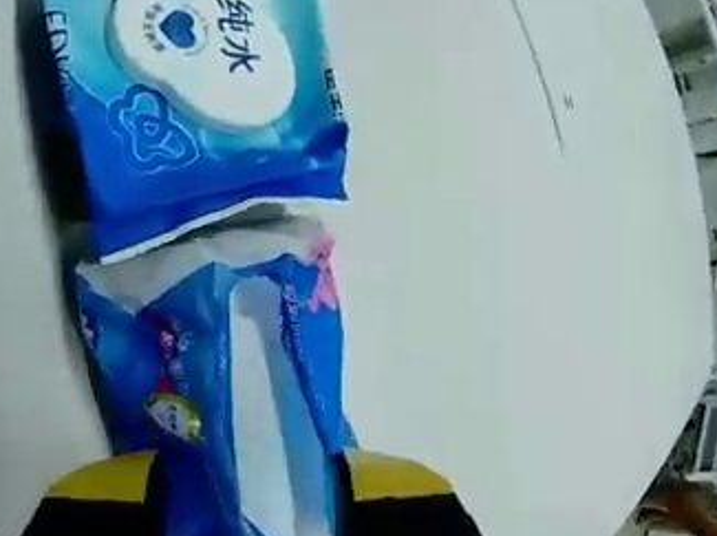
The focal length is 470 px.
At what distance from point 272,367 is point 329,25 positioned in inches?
7.25

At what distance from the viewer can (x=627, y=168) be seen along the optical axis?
1.453 feet

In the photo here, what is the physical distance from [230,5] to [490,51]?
0.222 metres

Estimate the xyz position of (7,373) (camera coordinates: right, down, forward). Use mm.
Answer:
(-126, 42, 133)

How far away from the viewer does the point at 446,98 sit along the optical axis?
0.273 m

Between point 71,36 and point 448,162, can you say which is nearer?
point 71,36

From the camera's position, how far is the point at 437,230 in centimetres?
25.8

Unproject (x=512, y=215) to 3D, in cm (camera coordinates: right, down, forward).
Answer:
(10.5, -3.4, 30.1)

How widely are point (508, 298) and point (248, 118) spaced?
20.6 cm

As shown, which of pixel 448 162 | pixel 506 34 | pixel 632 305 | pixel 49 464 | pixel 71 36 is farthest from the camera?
pixel 632 305

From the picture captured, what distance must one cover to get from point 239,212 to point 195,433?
0.237 ft

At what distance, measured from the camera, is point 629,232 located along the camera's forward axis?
42.9cm

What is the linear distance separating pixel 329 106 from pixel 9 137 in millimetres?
128

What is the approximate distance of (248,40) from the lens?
15.7 centimetres

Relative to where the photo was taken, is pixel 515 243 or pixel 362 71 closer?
pixel 362 71

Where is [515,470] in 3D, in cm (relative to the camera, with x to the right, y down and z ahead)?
(11.8, 14.2, 29.9)

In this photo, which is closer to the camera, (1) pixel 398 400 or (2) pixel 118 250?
(2) pixel 118 250

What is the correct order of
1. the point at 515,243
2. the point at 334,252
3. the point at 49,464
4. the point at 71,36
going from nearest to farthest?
the point at 71,36
the point at 49,464
the point at 334,252
the point at 515,243

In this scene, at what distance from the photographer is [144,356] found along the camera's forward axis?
0.419 feet

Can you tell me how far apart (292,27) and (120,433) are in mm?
168

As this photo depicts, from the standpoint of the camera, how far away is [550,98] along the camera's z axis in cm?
35.2

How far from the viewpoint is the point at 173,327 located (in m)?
0.128

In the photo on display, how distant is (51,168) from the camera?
5.74 inches
